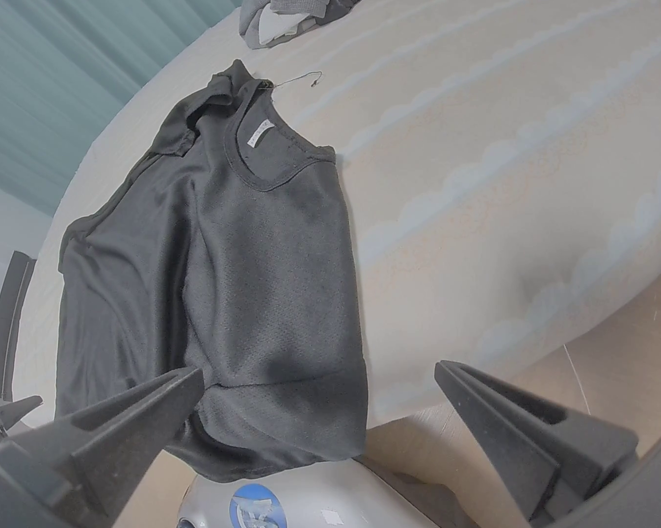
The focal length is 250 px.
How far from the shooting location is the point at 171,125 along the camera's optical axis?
0.268 metres

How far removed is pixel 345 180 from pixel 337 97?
0.098m

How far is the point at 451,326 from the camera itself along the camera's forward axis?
114 mm

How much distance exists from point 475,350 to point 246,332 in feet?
0.391

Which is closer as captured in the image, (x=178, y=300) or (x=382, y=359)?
(x=382, y=359)

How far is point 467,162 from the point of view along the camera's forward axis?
0.130 meters

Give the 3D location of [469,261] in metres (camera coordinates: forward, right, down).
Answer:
(0.116, 0.068, 0.000)

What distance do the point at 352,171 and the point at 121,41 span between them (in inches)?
70.70

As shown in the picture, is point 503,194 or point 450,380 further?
point 503,194

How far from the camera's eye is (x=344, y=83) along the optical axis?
0.202 metres

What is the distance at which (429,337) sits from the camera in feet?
0.383

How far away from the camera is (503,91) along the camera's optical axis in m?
0.133

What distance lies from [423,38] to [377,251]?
0.741 ft

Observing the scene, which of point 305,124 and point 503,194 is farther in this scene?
point 305,124

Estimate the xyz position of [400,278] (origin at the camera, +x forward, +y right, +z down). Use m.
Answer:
(0.128, 0.035, 0.007)

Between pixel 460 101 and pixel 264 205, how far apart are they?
15.8 centimetres

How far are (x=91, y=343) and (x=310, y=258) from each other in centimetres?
30.7

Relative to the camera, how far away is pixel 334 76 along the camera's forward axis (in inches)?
8.34

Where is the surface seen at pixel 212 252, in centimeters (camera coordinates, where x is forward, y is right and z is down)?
(16.6, -8.2, -0.7)

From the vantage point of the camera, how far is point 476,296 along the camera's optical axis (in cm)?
11.1

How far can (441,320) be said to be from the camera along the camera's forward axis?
0.380ft

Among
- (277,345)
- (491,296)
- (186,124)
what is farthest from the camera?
(186,124)

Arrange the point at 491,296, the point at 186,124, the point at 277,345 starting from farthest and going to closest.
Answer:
the point at 186,124 → the point at 277,345 → the point at 491,296
